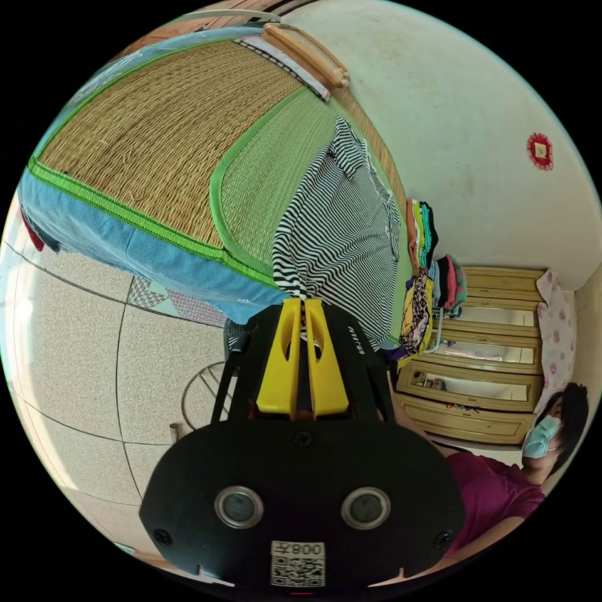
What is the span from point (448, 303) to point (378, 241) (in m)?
1.36

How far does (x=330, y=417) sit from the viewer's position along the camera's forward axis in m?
0.06

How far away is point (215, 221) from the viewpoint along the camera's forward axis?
0.592 ft

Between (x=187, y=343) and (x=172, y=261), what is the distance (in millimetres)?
636

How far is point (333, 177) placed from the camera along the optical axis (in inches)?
13.87

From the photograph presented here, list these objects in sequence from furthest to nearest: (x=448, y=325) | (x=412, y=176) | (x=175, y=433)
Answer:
(x=448, y=325)
(x=412, y=176)
(x=175, y=433)

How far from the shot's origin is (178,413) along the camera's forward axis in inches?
24.36

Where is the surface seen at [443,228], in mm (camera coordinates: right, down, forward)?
(1288, -707, 1194)

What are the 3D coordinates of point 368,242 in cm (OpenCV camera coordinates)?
(20.6, -19.8, 50.1)

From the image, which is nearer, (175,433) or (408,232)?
(175,433)

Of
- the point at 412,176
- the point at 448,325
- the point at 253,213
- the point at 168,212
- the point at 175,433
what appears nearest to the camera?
the point at 168,212

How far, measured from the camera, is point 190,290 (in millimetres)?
241

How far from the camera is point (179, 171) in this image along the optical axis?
14.1cm

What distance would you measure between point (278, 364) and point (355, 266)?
418mm

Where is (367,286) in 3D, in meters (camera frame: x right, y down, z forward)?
(0.195, -0.061, 0.503)

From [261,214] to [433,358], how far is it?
217.9cm

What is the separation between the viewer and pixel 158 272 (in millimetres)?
182

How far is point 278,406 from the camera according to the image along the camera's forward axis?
62 millimetres

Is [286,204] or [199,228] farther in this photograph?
[286,204]

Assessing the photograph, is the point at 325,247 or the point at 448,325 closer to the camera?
the point at 325,247

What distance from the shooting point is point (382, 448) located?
42 millimetres

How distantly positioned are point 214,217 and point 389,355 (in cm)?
117.1

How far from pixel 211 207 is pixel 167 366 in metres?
0.73
